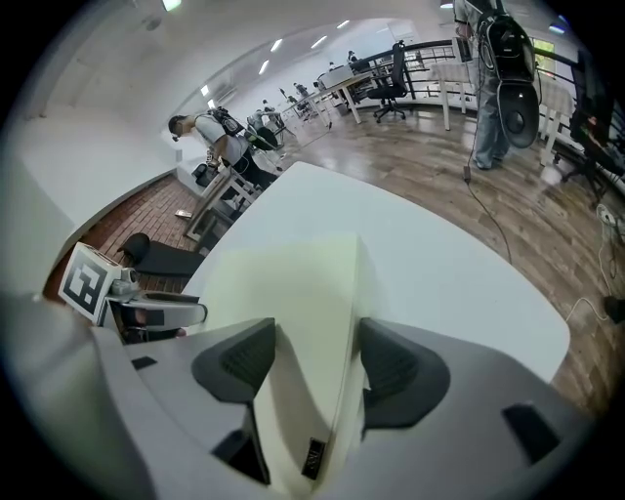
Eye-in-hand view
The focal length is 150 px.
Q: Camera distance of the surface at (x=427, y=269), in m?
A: The surface at (x=427, y=269) is at a depth of 0.13 m.
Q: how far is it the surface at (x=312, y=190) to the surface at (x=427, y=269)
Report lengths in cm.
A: The surface at (x=312, y=190) and the surface at (x=427, y=269) sit about 24 cm from each other.
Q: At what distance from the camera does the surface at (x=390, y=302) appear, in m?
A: From the viewpoint of this photo, the surface at (x=390, y=302) is 0.13 m away.
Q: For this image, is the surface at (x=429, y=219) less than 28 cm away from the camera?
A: yes
